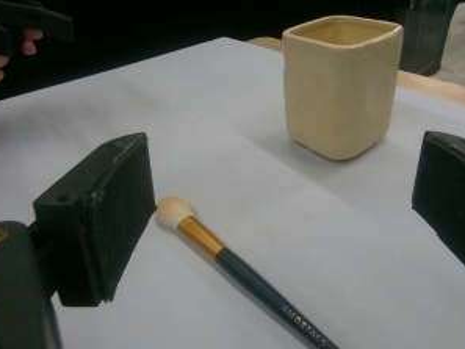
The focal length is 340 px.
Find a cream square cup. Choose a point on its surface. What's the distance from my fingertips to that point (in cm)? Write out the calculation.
Where the fingertips would meet: pixel (286, 187), depth: about 11.2 cm
Cream square cup: pixel (340, 83), depth: about 26.9 cm
Ahead = object depth - fingertip depth = 26.9 - 11.2 = 15.7 cm
Right of the fingertips: about 5.6 cm
Down from the fingertips: about -7.0 cm
Straight-line distance = sqrt(ahead^2 + right^2 + down^2) = sqrt(15.7^2 + 5.6^2 + (-7.0)^2) = 18.1 cm
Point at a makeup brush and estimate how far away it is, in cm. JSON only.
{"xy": [241, 273], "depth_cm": 21.6}
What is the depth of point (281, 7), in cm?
102.1
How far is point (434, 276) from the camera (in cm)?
21.0
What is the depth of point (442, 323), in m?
0.185
